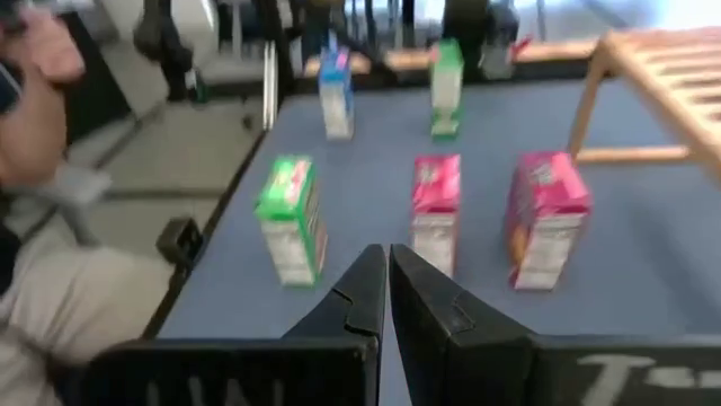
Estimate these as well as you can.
The pink Raisin Bran box at (x=549, y=197): nearer than 14 centimeters to the end effector's fingertips? Return a boolean.
=> false
How far is it from the fingertips to the green cereal box at (x=286, y=206)?
=> around 17 centimeters
